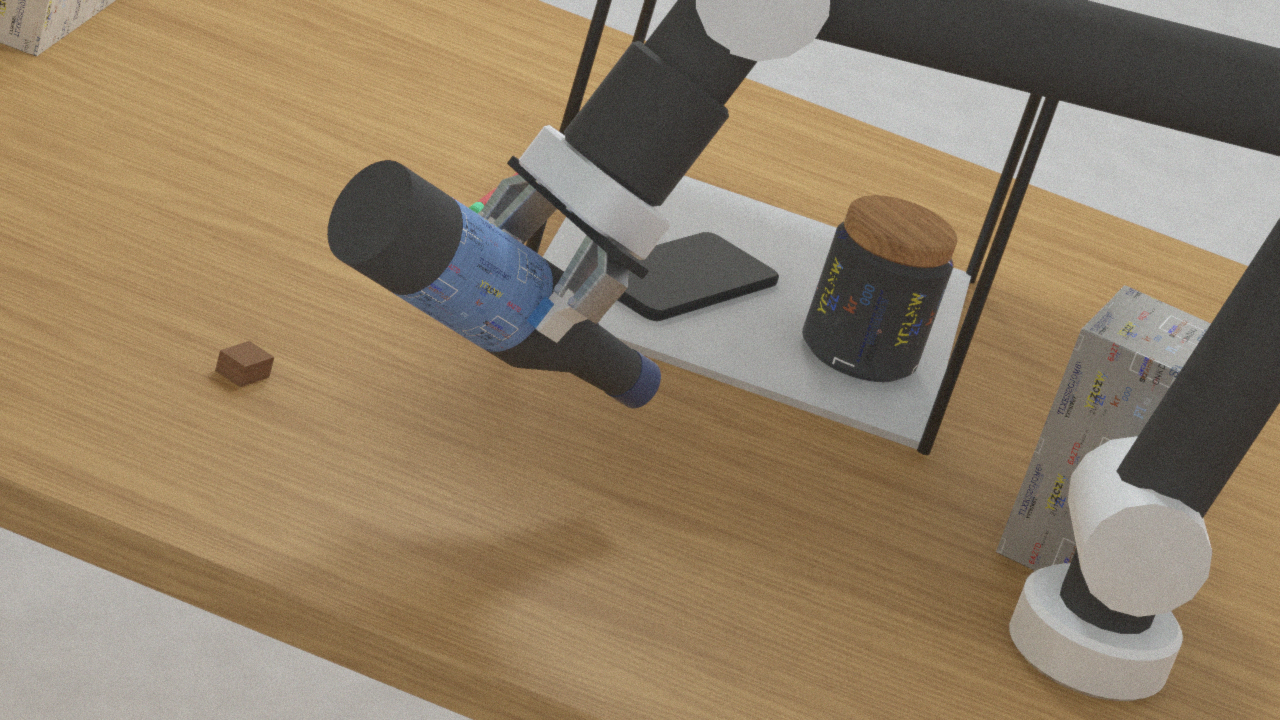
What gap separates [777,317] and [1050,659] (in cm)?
39.7

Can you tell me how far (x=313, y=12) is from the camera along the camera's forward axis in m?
2.405

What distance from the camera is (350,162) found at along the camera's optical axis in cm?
219.3

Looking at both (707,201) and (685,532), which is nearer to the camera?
(685,532)

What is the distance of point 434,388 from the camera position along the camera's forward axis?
1.946 m

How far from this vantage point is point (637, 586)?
5.936 feet

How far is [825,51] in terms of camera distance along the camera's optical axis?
461.8 cm

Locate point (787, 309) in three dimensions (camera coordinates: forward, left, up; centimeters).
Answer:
(216.7, -9.8, 3.4)

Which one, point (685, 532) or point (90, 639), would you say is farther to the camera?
point (90, 639)

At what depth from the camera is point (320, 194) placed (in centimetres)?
213.7

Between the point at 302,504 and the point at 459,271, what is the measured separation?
0.170m

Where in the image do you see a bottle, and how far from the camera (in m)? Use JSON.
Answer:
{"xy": [473, 279], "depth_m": 1.725}

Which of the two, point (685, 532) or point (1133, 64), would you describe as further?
point (685, 532)

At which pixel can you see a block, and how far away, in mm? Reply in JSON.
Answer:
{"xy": [244, 363], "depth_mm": 1879}

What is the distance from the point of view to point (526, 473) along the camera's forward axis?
6.189 feet

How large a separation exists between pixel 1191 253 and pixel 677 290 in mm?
520

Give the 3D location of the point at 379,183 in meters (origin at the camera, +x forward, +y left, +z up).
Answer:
(1.711, 0.137, 0.093)

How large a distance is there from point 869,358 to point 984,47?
400mm

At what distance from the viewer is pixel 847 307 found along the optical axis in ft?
6.833
